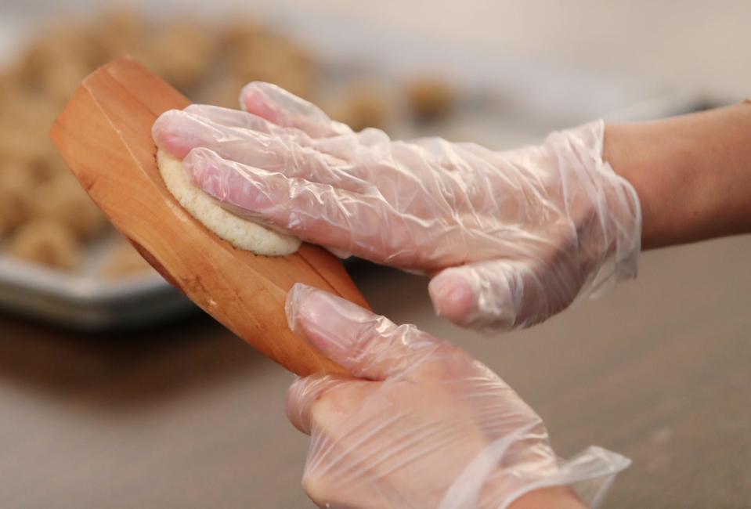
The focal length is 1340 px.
Question: Could you estimate how far the clear plastic glove at (x=424, y=204) is from the camera? Tell me briefly.
Answer: 22.8 inches.

Question: Tell me if the dough ball at (x=221, y=216) is beyond 10 inches from the camera.
Answer: Yes.

Question: Of the wooden mold at (x=171, y=229) and the spot at (x=396, y=287), which is a longer way from the camera? Tell me briefly.
Answer: The spot at (x=396, y=287), I'd say.

Question: Estimate depth: the spot at (x=496, y=238). Tell me briefly.
Answer: Looks like 22.8 inches.

Question: What's the camera depth reading for the spot at (x=318, y=409)? Tell me briefly.
Answer: The camera is 20.9 inches from the spot at (x=318, y=409).

